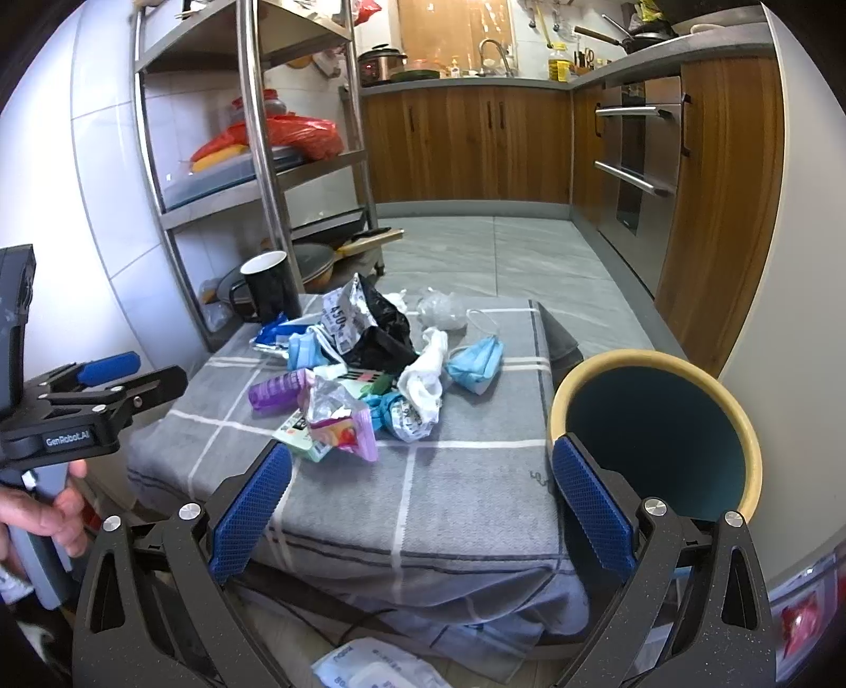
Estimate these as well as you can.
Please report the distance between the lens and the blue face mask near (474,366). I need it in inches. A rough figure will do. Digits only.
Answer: 14
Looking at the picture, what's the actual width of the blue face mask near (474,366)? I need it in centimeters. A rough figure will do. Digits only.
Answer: 5
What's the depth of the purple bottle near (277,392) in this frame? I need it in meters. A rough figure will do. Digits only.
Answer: 0.35
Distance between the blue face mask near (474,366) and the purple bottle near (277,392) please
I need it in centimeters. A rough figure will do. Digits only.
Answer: 23
